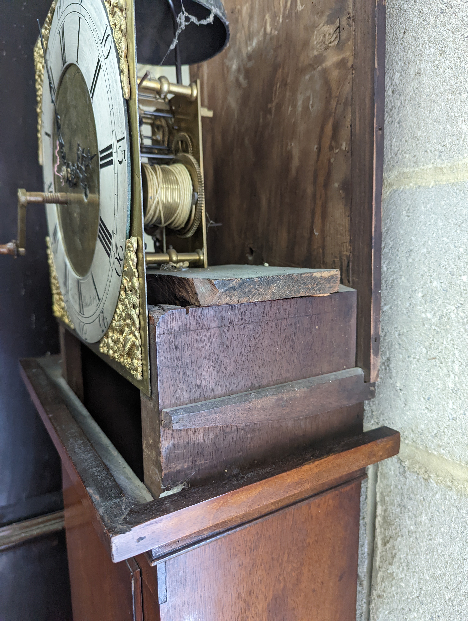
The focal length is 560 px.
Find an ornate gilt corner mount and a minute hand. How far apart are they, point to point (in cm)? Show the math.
Ornate gilt corner mount: pixel (126, 318), depth ≈ 35.5 cm
Minute hand: pixel (55, 106), depth ≈ 48.2 cm
Difference across the image ≈ 20.1 cm
Depth difference = 48.2 - 35.5 = 12.7 cm
Straight-line distance = √(difference across the image² + depth difference²) = √(20.1² + 12.7²) = 23.8 cm
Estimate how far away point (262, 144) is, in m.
0.505
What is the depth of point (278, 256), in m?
0.489
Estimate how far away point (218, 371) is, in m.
0.348
